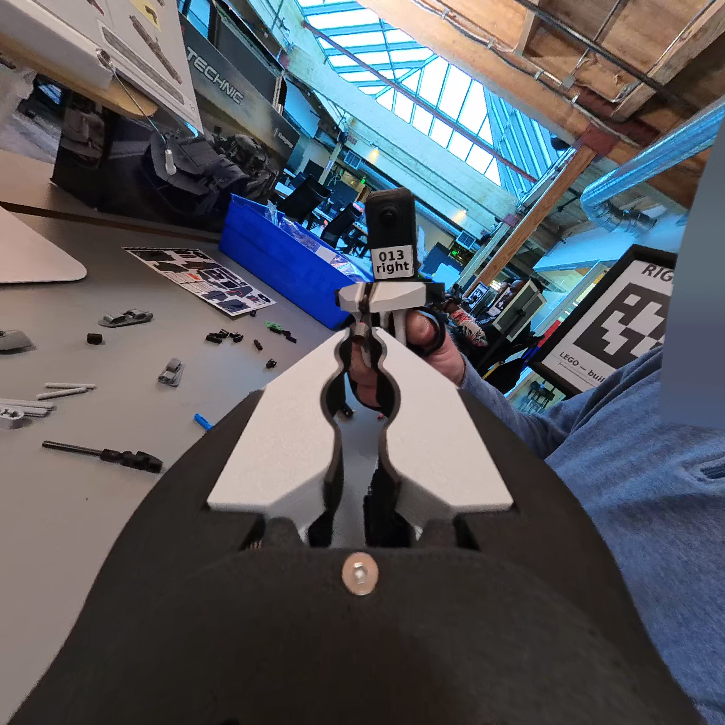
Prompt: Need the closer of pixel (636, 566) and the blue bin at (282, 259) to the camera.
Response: pixel (636, 566)

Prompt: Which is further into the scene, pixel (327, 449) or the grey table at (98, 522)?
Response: the grey table at (98, 522)

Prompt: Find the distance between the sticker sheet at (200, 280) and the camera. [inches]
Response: 17 in

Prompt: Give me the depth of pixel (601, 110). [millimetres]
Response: 3210 mm

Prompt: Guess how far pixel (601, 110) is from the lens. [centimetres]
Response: 321 cm

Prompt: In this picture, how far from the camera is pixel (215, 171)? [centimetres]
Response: 55 cm

